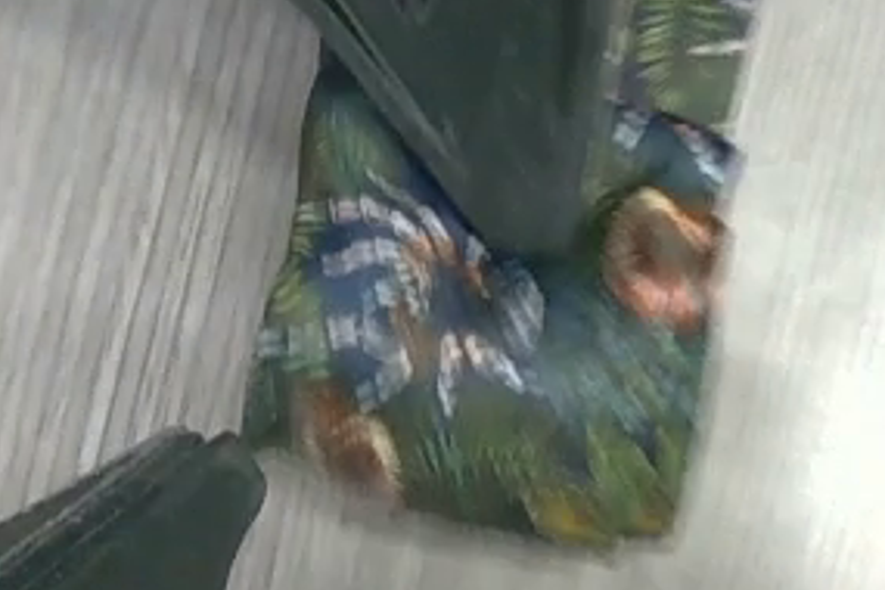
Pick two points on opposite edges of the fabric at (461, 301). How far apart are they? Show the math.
Actual size ≈ 5.7 cm
Opposite edges: (282, 272), (707, 343)
Size in the image = √((707 - 282)² + (343 - 272)²) = 431 px
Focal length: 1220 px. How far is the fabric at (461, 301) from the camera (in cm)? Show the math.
Distance = focal length × actual size / size in the image = 1220 × 5.7 / 431 = 16.1 cm
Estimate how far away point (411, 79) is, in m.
0.147
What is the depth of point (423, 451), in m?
0.159
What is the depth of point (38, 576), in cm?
9.8
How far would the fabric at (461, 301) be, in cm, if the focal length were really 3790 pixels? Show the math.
Distance = focal length × actual size / size in the image = 3790 × 5.7 / 431 = 50.1 cm
